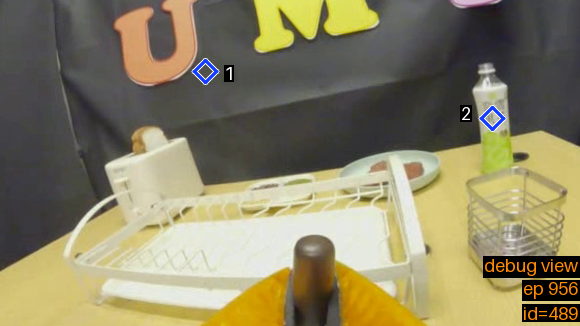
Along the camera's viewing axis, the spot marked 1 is 90 cm out.
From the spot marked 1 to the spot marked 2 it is 75 cm.
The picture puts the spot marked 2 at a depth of 48 cm.
